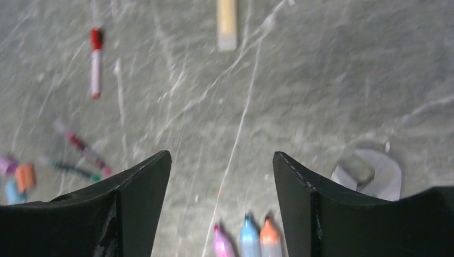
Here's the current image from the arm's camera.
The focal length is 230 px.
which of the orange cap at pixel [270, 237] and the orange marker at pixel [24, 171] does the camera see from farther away The orange marker is further.
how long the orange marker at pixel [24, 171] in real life It's about 4.3 centimetres long.
